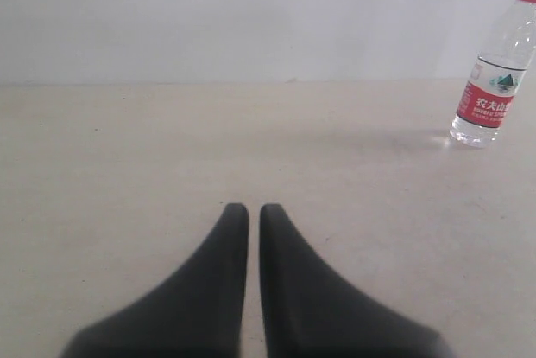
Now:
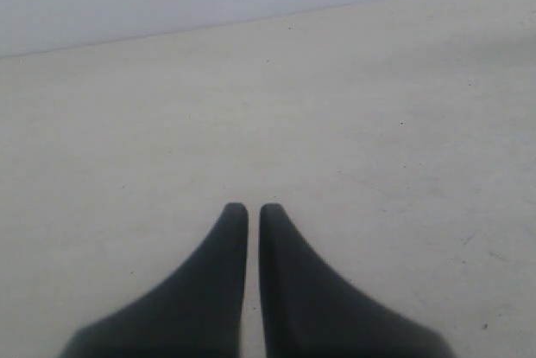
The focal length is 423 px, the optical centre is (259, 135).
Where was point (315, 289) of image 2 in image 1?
on the gripper
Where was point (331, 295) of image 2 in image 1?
on the gripper
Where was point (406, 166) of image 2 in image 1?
hidden
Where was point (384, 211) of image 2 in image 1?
hidden
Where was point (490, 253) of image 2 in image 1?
hidden
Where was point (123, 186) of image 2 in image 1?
out of view
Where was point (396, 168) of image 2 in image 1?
hidden
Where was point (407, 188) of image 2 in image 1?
hidden
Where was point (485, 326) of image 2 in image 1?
out of view
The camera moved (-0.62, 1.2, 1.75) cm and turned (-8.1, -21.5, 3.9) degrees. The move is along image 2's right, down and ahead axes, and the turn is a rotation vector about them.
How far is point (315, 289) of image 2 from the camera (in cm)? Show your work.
In image 1: it moves with the camera, so can't triangulate
Depth ≈ 7.3 cm
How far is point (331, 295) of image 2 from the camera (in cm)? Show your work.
In image 1: it moves with the camera, so can't triangulate
Depth ≈ 7.1 cm
